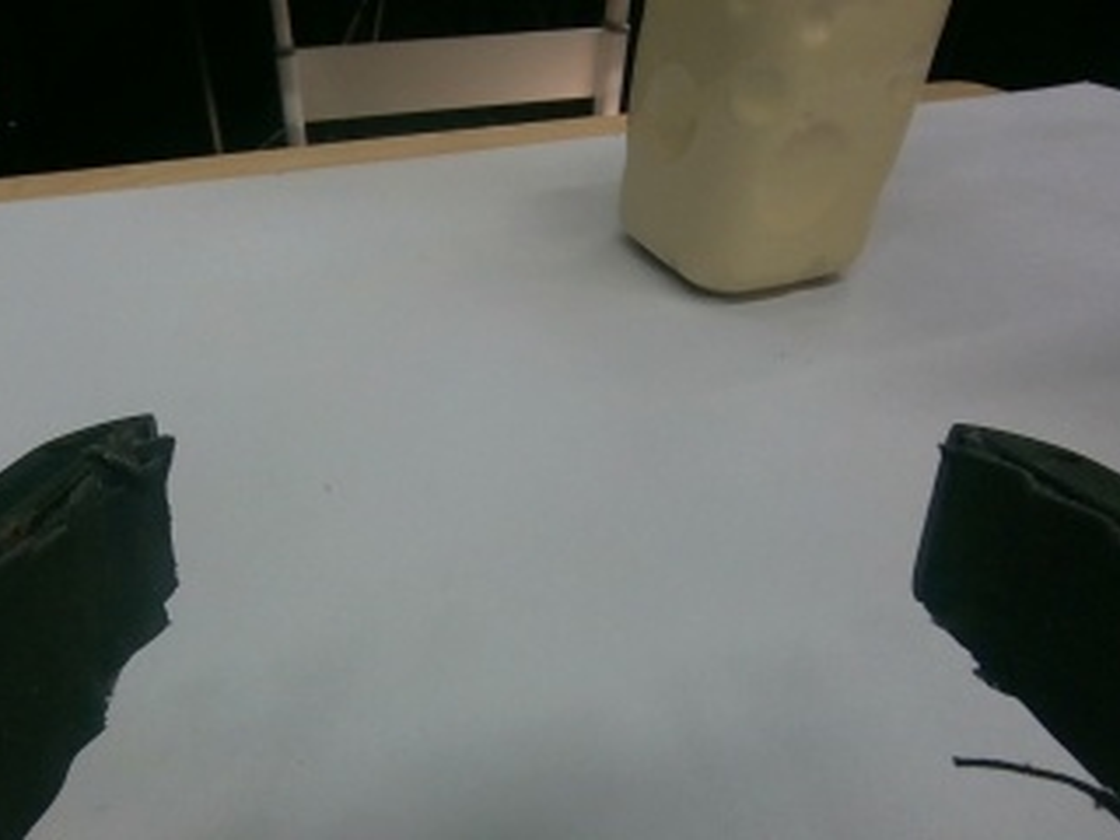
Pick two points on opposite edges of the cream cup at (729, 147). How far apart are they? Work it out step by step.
Real size ≈ 9.9 cm
Edges: (628, 147), (901, 147)
Size in the image = 901 − 628 = 273 px
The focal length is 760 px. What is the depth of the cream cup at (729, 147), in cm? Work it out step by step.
Distance from the camera = focal length × real size ÷ size in the image = 760 × 9.9 ÷ 273 = 27.6 cm
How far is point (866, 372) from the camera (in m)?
0.262
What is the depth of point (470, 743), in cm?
15.6
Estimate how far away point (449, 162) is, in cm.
42.1
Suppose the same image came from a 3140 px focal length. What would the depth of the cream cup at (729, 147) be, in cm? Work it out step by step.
Distance from the camera = focal length × real size ÷ size in the image = 3140 × 9.9 ÷ 273 = 113.9 cm
